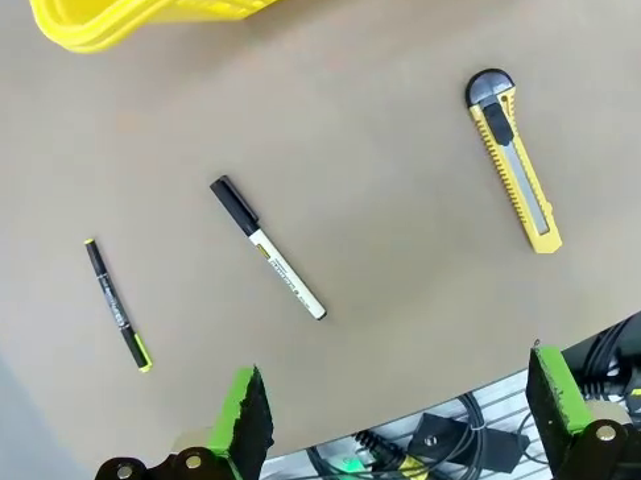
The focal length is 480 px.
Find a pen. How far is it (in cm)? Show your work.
Position in the image: (224, 190)
Edge pixels: (217, 181), (322, 318)
Size in the image = √((322 − 217)² + (318 − 181)²) = 173 px
Actual size ≈ 13.6 cm
Depth = focal length × actual size / size in the image = 480 × 13.6 / 173 = 37.7 cm
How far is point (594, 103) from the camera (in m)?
0.329
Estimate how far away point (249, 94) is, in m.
0.346
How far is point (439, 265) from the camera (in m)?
0.367
